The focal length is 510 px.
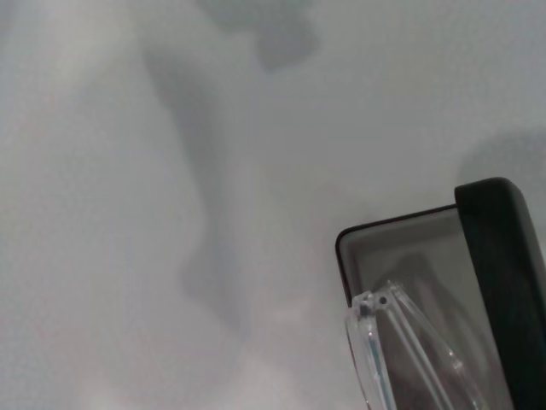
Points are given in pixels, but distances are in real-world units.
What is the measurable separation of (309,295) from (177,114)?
0.385 feet

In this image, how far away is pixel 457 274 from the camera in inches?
9.76

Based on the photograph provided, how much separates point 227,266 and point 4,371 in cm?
12.3

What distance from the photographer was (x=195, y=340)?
257mm

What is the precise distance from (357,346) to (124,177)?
0.146 m

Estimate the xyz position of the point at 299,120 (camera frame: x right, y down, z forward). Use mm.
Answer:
(11, -45, 270)

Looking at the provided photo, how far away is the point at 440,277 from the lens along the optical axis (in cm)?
24.8

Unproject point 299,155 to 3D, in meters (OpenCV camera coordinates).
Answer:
(0.011, -0.027, 0.268)

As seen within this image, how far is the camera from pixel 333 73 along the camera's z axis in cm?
27.3

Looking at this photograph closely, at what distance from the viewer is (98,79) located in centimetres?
28.1

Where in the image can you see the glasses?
(380, 320)

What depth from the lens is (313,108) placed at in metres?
0.271

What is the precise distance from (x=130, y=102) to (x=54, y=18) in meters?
0.066

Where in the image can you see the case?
(409, 283)

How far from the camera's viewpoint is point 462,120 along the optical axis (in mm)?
265

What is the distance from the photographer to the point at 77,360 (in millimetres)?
259
